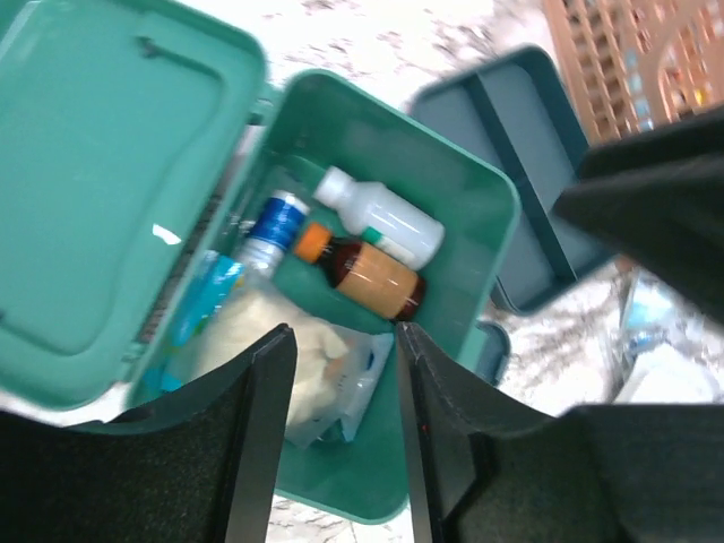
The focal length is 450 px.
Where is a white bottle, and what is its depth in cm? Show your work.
Pixel: (373, 212)
Edges: (322, 178), (433, 253)
Apparent size = sqrt((433 - 322)^2 + (253 - 178)^2) = 134 px
Real size ≈ 10.0 cm
Distance = focal length * real size / apparent size = 450 * 10.0 / 134 = 33.6 cm
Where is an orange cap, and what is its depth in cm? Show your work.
Pixel: (312, 242)
Edges: (302, 259), (322, 227)
Apparent size = sqrt((322 - 302)^2 + (259 - 227)^2) = 38 px
Real size ≈ 2.8 cm
Distance = focal length * real size / apparent size = 450 * 2.8 / 38 = 33.2 cm
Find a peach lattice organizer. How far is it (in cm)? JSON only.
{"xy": [641, 61], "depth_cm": 36.8}
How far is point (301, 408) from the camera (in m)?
0.30
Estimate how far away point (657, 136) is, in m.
0.16
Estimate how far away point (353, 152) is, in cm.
31.2
